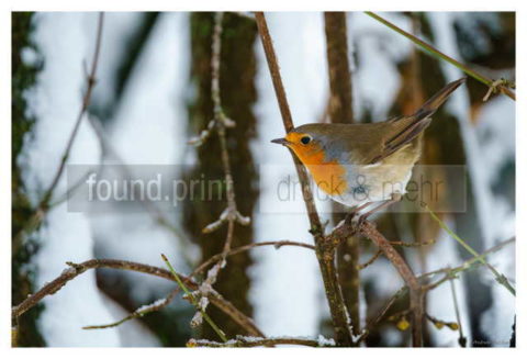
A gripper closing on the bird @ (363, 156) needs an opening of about six centimetres.
